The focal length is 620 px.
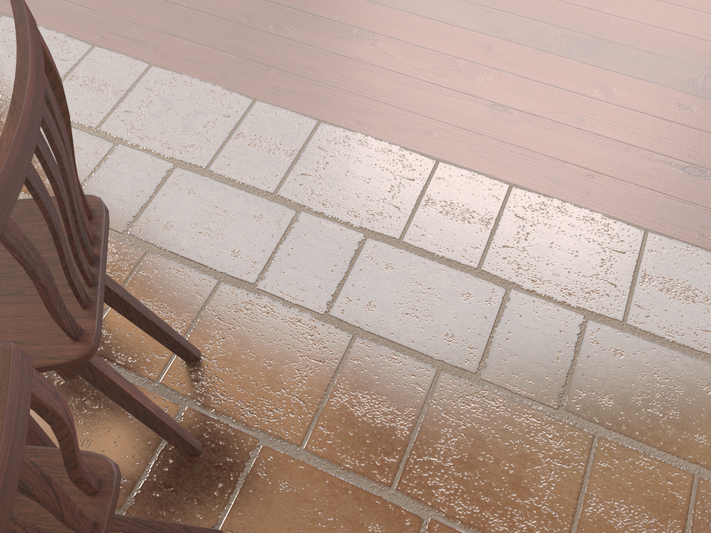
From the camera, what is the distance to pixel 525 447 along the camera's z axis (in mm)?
1888

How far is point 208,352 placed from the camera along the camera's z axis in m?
2.04

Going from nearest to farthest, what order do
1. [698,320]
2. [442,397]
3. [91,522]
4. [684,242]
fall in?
[91,522] < [442,397] < [698,320] < [684,242]

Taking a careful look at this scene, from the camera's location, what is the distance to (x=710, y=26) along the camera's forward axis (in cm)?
283

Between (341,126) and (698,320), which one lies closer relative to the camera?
(698,320)

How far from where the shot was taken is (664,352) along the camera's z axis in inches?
80.4

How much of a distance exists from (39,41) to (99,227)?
43cm

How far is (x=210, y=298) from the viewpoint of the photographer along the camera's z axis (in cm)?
214

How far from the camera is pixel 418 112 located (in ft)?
8.43

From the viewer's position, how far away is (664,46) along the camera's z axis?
2.77 meters

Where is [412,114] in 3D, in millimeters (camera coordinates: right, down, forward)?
(238, -631, 2561)

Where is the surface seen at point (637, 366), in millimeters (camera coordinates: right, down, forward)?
(923, 327, 2019)

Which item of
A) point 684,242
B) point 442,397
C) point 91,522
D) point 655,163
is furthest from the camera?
point 655,163

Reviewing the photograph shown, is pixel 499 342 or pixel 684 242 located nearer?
pixel 499 342

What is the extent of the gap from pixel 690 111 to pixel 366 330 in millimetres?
1688

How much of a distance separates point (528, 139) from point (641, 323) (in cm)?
86

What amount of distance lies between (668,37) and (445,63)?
3.41ft

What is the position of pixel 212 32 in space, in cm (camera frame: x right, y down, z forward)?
(-65, -106, 281)

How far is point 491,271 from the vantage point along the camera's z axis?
7.20 feet

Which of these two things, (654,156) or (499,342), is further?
(654,156)

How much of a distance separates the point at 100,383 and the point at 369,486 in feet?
2.79

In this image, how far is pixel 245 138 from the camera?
250 cm

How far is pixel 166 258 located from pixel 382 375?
885mm
